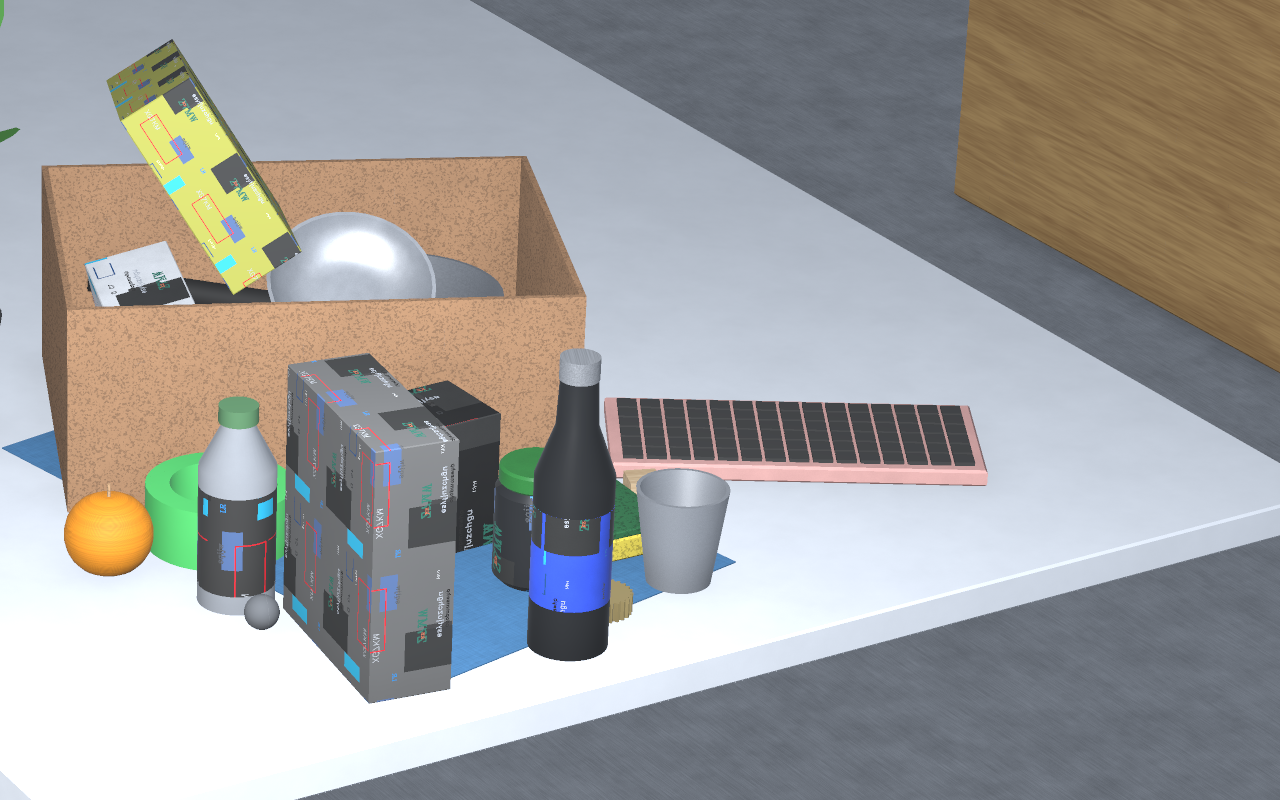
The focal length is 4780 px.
(1) Is the gap between the camera and the box at column 202, row 167 smaller than 2 metres?
Solution: no
(2) Is the gap between the camera and the keyboard at column 797, row 440 smaller than 2 metres?
Solution: no
(3) Is the gap between the camera and the bottle at column 236, row 512 smaller than 2 metres?
Solution: no
(4) Is the gap between the camera and the surface at column 622, row 456 smaller than 5.4 metres?
Solution: yes
(5) Is the gap between the camera and the surface at column 597, row 492 smaller than 2 metres?
Solution: no
